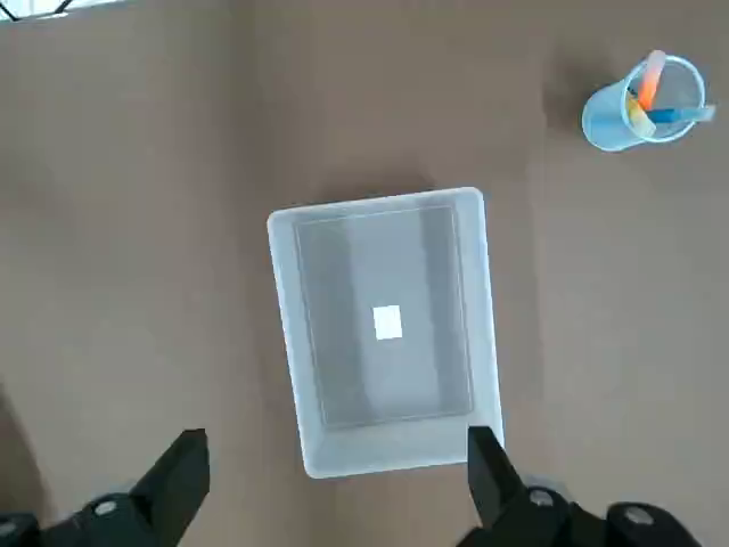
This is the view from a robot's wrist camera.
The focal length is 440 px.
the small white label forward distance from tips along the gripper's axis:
44.2 centimeters
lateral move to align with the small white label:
Right 3.8 centimeters
